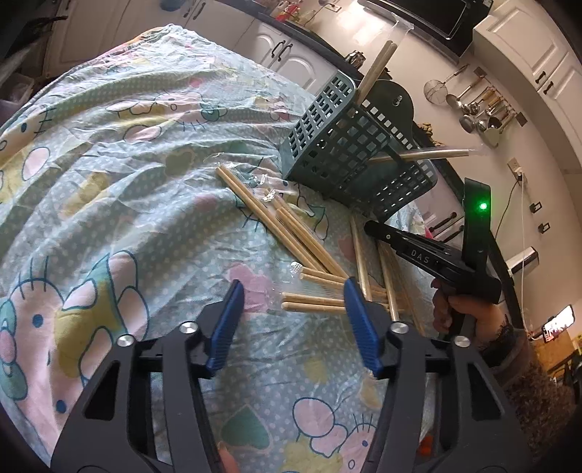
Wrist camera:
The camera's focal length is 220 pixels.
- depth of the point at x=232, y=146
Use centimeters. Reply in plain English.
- It's 20.3 centimeters away.
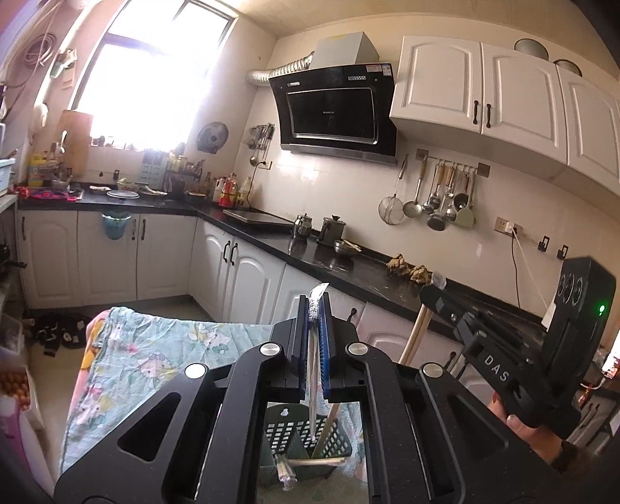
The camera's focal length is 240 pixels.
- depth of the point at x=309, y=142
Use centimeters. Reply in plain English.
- It's 152.8 centimeters away.
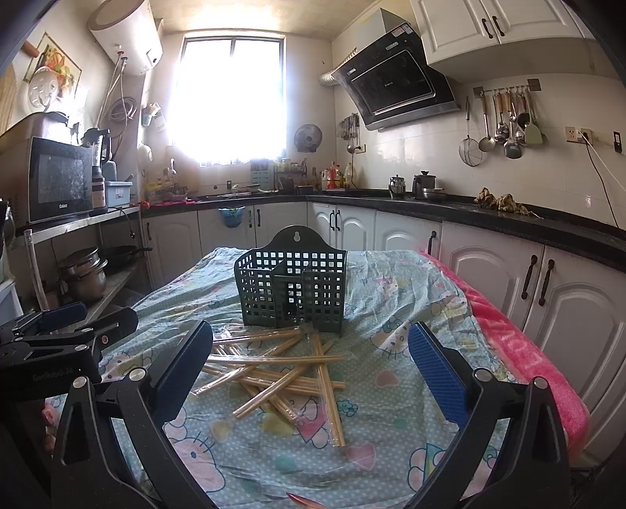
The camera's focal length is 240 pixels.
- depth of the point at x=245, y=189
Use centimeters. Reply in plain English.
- It's 201.7 centimeters away.
